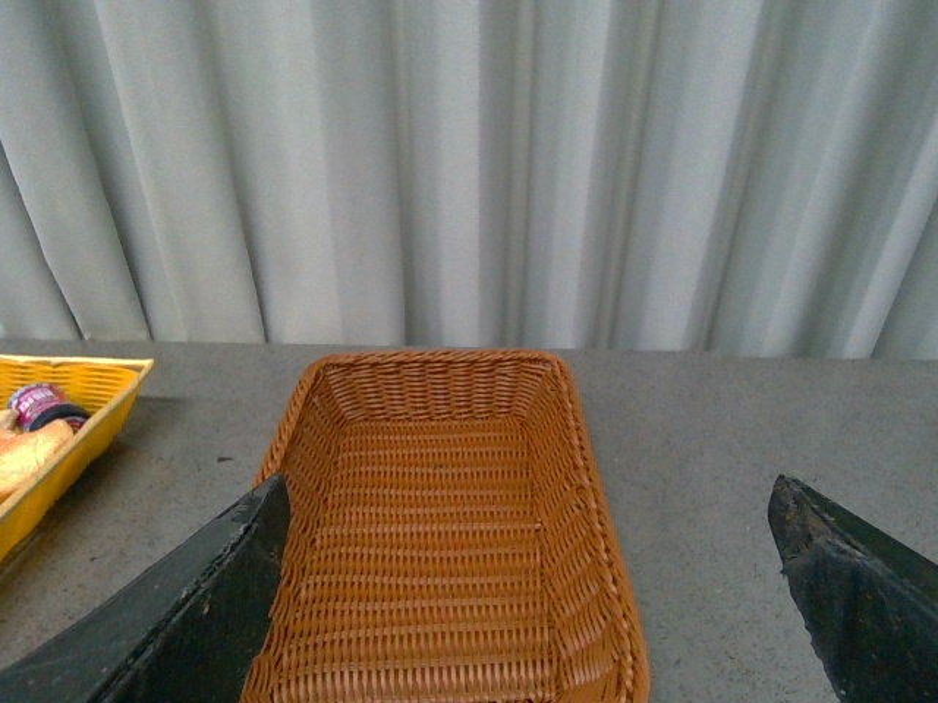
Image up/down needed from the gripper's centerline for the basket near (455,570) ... down
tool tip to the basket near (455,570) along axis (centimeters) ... 20.3
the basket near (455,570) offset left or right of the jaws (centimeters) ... left: 1.9
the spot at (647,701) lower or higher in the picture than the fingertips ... lower
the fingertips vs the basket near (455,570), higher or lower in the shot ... higher
